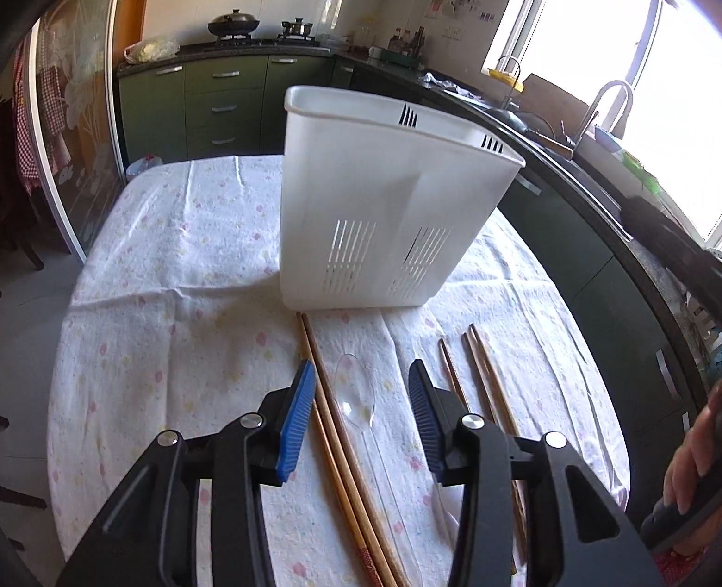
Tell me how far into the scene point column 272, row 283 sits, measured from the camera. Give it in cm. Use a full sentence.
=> Along the camera's viewing axis, point column 272, row 283 is 23.8 cm out.
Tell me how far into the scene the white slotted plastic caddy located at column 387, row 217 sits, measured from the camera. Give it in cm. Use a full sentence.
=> Along the camera's viewing axis, the white slotted plastic caddy located at column 387, row 217 is 16.3 cm out.
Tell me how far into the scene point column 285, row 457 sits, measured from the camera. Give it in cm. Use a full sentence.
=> Along the camera's viewing axis, point column 285, row 457 is 6.8 cm out.
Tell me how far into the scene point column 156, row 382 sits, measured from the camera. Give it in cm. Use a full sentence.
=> Along the camera's viewing axis, point column 156, row 382 is 16.0 cm out.
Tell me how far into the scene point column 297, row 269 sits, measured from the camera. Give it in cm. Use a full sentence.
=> Along the camera's viewing axis, point column 297, row 269 is 18.7 cm out.
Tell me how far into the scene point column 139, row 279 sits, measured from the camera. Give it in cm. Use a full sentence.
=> Along the camera's viewing axis, point column 139, row 279 is 20.6 cm out.
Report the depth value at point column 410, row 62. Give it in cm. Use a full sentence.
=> In camera coordinates, point column 410, row 62 has a depth of 131.7 cm.
